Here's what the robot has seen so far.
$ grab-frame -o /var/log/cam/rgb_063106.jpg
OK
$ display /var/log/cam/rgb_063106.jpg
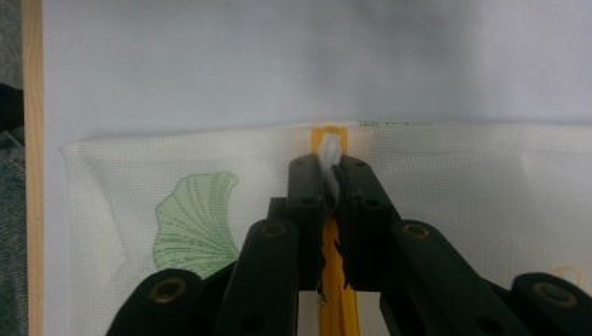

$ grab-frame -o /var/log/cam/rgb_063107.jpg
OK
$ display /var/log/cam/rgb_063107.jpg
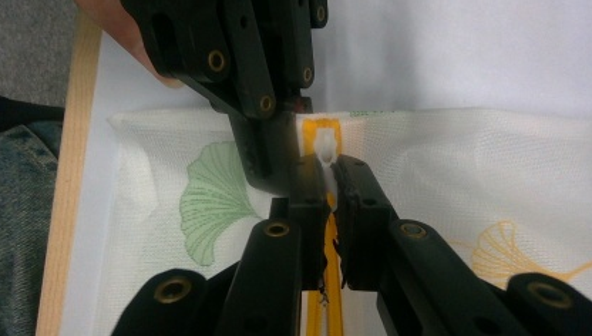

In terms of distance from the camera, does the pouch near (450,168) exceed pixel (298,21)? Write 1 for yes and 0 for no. 1
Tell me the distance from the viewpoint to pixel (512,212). 5.7in
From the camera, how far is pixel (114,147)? 5.5in
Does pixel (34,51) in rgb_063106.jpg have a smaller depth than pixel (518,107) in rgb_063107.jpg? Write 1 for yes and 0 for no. 1
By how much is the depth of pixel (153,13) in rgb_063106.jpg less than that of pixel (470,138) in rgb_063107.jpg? 1.5in
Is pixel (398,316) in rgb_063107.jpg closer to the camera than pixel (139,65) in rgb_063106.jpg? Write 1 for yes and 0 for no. 1
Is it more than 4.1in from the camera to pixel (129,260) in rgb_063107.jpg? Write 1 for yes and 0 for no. 1
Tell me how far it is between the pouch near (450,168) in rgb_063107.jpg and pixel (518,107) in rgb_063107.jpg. 2.2in
